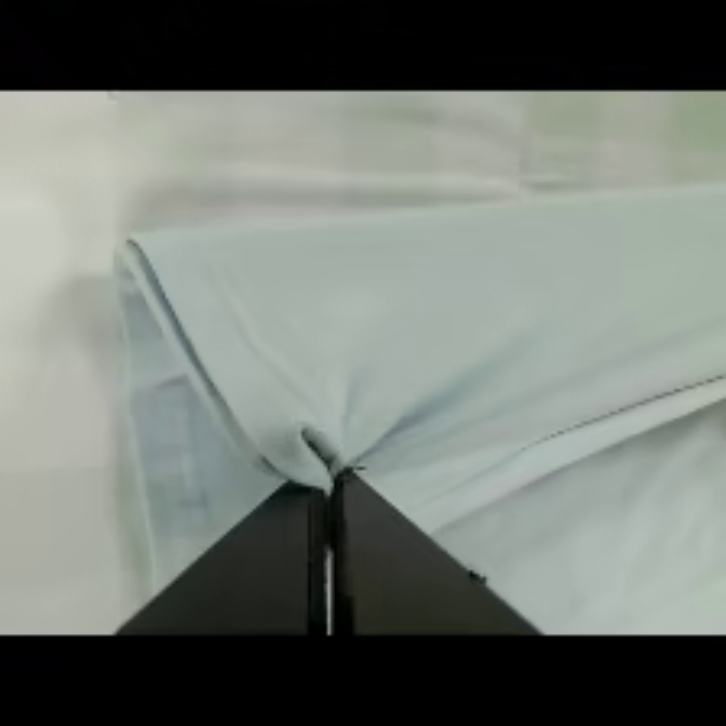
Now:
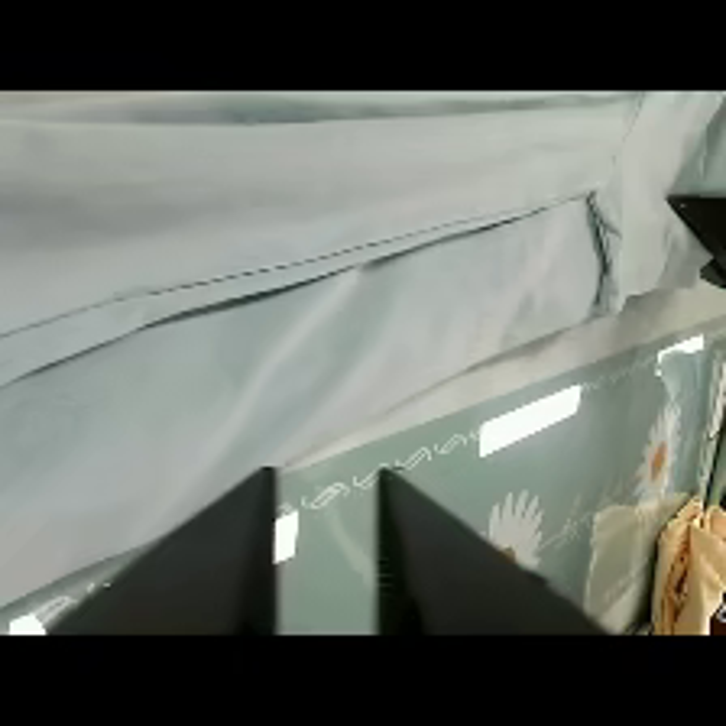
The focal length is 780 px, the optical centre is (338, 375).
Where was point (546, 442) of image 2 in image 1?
out of view
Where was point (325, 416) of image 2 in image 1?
[569, 540]
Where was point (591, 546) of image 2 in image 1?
out of view
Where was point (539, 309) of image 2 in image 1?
out of view
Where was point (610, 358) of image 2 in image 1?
out of view
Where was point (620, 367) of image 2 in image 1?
out of view
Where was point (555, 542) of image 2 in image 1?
out of view
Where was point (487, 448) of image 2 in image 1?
out of view
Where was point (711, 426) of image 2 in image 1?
out of view
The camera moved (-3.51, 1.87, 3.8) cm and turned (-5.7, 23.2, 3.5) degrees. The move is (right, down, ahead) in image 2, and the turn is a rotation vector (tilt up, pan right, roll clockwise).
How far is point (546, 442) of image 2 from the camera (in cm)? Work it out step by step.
Match in image 1: out of view, so can't triangulate
Estimated depth ≈ 51.8 cm
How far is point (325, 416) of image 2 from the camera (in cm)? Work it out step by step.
Match in image 1: (569, 540)
Lens distortion: small
Corrected for the turn = (569, 540) rotated by (5.7, -23.2, -3.5) degrees = (252, 451)
Disparity in x = 252 - 325 = -73 px
Pixels from centre = 252 - 338 = -86 px
Depth = (focal length × move right - pixels from centre × move ahead) / disparity = (780 × (-3.51) - (-86) × 3.8) / (-73) = (-2737.8 - (-326.8)) / (-73) = -2411 / (-73) = 33.0 cm
